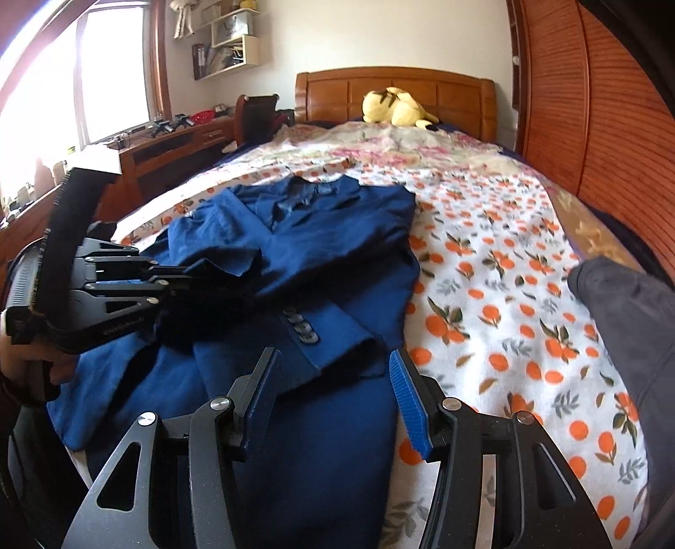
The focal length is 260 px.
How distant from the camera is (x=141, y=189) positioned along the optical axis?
3.537 ft

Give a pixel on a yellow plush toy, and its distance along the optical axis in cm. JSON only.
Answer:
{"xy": [397, 112], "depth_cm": 129.7}

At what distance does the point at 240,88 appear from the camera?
166.9 cm

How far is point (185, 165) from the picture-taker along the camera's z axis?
135.6 centimetres

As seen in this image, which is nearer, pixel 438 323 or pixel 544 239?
pixel 438 323

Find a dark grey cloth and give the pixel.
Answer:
[625, 313]

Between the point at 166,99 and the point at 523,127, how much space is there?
2465mm

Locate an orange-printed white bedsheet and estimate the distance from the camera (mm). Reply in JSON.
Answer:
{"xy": [506, 296], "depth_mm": 264}

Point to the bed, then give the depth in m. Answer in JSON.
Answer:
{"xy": [506, 270], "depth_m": 0.301}

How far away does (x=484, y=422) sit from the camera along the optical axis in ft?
0.217

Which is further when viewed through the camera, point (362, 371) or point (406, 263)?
point (406, 263)

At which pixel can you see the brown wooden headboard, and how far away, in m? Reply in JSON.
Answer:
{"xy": [338, 95], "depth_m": 1.498}

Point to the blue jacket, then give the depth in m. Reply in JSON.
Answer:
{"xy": [321, 262], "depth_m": 0.276}

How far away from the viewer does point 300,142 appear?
1.261 meters

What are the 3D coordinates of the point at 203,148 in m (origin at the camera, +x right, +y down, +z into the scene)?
(-0.901, -0.952, 1.420)

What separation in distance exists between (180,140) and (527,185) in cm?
178.9

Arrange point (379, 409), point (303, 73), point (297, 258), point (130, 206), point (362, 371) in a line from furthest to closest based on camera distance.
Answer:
point (303, 73), point (130, 206), point (297, 258), point (362, 371), point (379, 409)

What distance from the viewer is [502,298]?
0.860 ft

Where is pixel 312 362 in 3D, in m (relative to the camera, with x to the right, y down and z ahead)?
(-0.018, 0.056, 0.190)

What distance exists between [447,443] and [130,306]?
182mm

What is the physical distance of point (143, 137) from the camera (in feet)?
3.867

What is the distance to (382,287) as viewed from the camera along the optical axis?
272 mm

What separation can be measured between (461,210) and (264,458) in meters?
0.503
